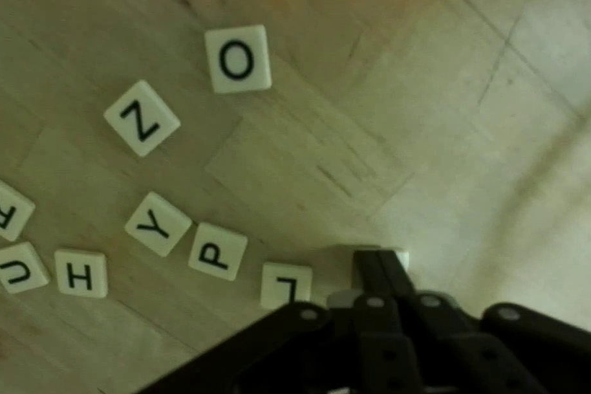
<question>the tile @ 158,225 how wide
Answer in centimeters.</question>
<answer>1.9 centimeters</answer>
